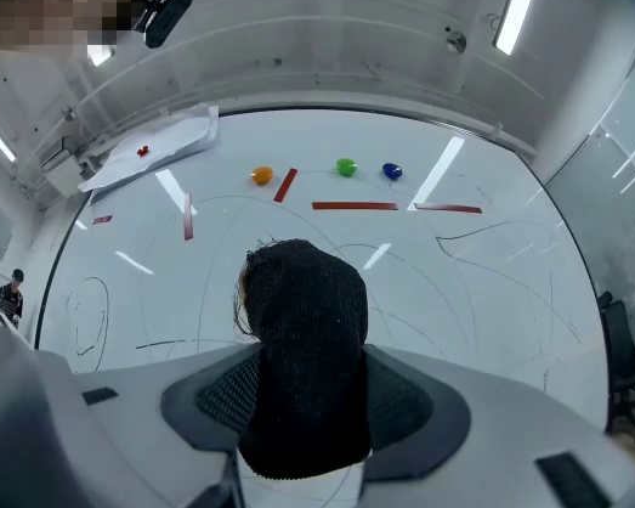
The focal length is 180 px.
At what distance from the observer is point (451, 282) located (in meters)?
0.172

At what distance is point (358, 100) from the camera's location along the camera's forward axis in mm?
1128

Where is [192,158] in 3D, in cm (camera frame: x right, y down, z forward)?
(-21.1, -16.3, 25.3)

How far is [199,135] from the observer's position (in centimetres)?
27.3

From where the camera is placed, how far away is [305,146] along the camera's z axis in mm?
269

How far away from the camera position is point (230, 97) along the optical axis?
1068mm

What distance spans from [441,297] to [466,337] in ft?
0.163

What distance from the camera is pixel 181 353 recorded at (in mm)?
128

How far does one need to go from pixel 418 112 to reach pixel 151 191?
5.940 feet

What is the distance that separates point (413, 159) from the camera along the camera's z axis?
0.272 m

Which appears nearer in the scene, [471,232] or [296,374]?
[296,374]

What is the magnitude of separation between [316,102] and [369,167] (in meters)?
1.338

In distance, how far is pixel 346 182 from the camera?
231mm

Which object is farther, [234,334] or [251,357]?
[234,334]

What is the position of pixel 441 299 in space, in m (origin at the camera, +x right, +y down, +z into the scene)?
(0.125, 0.046, 0.163)

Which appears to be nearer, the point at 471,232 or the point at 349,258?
the point at 349,258

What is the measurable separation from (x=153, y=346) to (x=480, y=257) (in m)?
0.377

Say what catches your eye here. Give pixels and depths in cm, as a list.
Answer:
- black eraser (301,346): 9.1 cm
